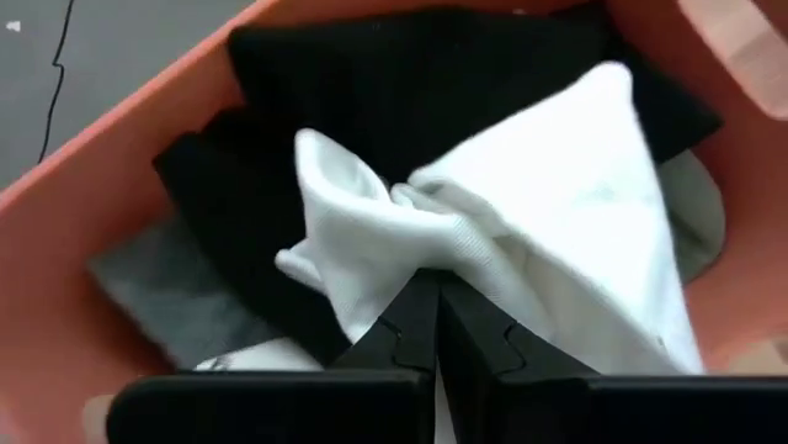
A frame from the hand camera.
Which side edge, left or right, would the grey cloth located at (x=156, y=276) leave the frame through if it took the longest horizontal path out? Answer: Right.
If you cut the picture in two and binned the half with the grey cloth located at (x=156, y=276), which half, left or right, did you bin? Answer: Left.
